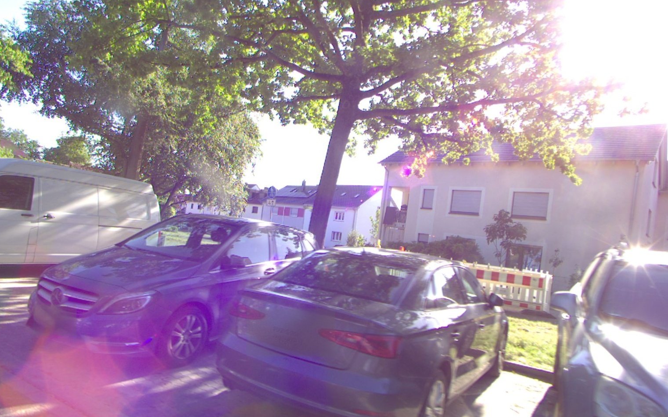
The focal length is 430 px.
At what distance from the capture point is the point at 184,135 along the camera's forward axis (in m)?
24.0

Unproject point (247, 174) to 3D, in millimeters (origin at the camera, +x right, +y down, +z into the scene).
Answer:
(-5733, -2164, 28582)

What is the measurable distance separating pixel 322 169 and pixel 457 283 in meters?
6.19

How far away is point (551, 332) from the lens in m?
9.00

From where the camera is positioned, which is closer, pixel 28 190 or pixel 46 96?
pixel 28 190

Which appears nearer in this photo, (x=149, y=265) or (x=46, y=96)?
(x=149, y=265)

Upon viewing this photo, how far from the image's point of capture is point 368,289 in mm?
3295

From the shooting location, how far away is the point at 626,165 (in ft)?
73.4

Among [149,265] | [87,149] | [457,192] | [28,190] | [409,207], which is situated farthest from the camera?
[87,149]

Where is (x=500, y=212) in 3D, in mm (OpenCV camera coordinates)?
(8800, 206, 23536)

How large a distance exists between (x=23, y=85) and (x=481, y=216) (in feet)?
83.7

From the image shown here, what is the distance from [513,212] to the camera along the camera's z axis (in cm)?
2555

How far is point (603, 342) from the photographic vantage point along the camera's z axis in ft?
9.31

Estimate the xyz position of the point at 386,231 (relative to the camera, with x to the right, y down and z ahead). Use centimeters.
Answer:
(368, 158, 3064)

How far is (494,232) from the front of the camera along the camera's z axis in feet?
75.2

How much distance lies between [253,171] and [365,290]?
85.6 ft

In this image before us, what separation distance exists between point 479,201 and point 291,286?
2525cm

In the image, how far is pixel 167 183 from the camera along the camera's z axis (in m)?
37.8

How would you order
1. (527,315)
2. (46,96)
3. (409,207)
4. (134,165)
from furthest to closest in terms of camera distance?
1. (409,207)
2. (134,165)
3. (46,96)
4. (527,315)

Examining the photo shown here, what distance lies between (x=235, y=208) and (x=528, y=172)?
18.1 meters

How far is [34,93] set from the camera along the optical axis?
2175cm

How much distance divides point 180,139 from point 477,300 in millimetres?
22429

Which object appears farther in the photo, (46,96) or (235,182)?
(235,182)
